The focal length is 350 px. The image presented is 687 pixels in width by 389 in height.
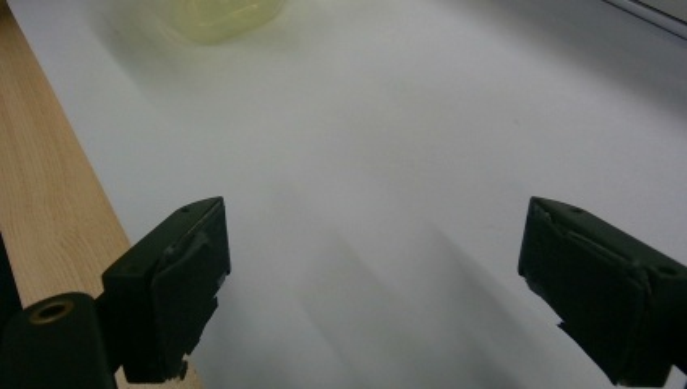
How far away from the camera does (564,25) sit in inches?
6.96

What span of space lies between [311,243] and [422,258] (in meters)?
0.04

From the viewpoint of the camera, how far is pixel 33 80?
216mm

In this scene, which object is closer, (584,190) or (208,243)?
(208,243)

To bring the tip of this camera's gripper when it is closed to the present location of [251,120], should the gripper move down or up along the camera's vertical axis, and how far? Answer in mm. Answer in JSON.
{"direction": "up", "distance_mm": 41}

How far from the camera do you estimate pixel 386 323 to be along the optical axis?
121mm

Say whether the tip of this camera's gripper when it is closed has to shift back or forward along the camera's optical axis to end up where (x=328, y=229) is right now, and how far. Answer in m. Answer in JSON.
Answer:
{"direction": "forward", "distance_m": 0.026}

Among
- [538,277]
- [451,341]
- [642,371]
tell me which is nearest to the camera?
[642,371]

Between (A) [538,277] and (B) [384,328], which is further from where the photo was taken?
(B) [384,328]

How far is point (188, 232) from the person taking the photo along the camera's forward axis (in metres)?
0.07

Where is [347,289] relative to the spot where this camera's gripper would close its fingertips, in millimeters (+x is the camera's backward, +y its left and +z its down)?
(-15, 7, 28)

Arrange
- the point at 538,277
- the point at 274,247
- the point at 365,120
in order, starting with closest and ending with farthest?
the point at 538,277 < the point at 274,247 < the point at 365,120

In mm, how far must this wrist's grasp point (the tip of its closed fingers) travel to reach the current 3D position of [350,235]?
27

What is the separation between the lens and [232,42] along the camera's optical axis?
0.19m

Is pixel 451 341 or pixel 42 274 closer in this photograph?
pixel 451 341

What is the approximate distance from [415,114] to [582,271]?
105 mm

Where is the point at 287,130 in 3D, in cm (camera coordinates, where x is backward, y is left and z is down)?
(-16.3, 2.6, -2.9)

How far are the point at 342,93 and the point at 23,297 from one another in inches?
6.62

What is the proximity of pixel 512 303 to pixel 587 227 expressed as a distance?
0.06 meters

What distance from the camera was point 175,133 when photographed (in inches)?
6.62

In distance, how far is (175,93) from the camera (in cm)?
18.0

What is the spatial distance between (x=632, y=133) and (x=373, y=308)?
0.425 ft

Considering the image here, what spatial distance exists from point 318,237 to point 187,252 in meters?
0.07

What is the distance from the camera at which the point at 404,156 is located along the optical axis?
15.0 cm

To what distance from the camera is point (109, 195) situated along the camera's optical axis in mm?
155

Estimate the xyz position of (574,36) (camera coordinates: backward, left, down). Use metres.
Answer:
(-0.172, -0.114, -0.078)

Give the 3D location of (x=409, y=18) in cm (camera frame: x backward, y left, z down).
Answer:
(-18.9, -3.6, -9.5)
